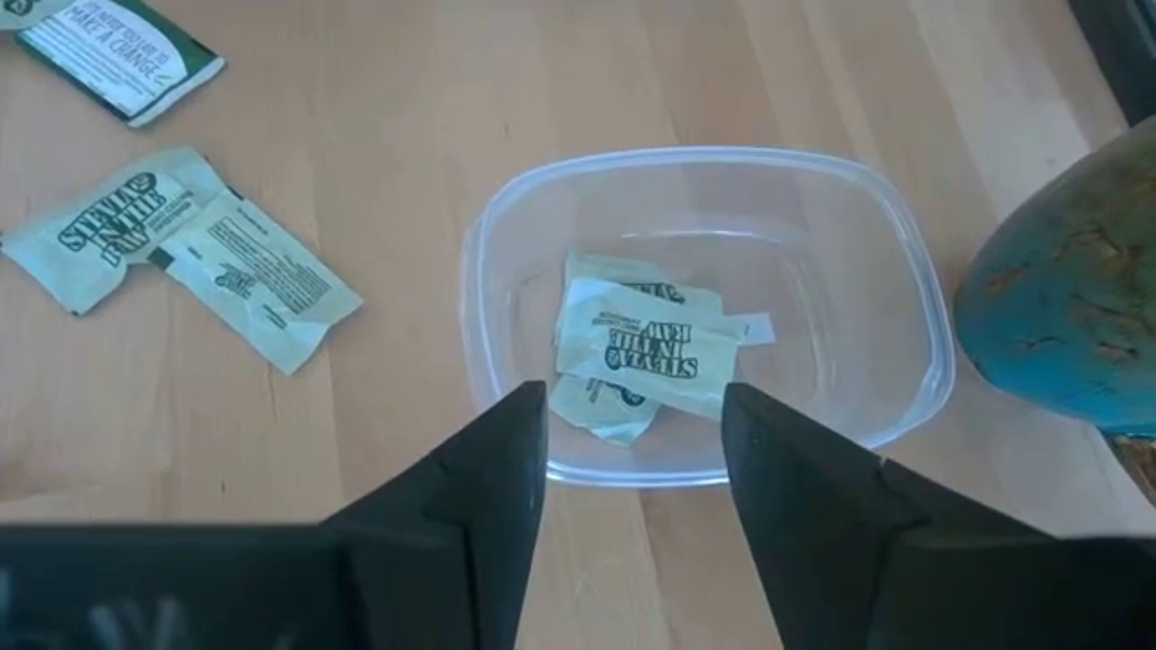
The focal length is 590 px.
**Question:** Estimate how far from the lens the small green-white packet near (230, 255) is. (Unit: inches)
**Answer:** 7.6 in

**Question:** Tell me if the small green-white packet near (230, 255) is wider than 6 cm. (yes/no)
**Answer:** no

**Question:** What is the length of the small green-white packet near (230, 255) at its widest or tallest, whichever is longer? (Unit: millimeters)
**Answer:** 59 mm

